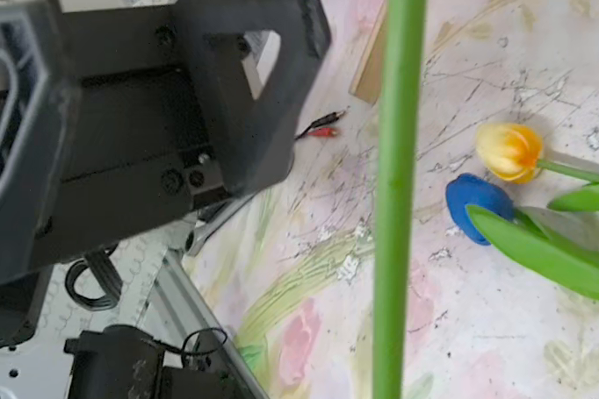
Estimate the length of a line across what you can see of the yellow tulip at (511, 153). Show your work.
Actual span ≈ 3.9 cm
Edge pixels: (476, 153), (543, 153)
Span in pixels = 543 - 476 = 67 px
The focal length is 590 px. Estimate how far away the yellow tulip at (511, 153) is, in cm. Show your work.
Distance from the camera = focal length · actual span / span in pixels = 590 · 3.9 / 67 = 34.3 cm
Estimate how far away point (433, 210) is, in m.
0.42
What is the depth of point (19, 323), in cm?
27.2
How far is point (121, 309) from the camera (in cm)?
78.7
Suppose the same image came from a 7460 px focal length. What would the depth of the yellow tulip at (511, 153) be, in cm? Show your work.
Distance from the camera = focal length · actual span / span in pixels = 7460 · 3.9 / 67 = 434.2 cm
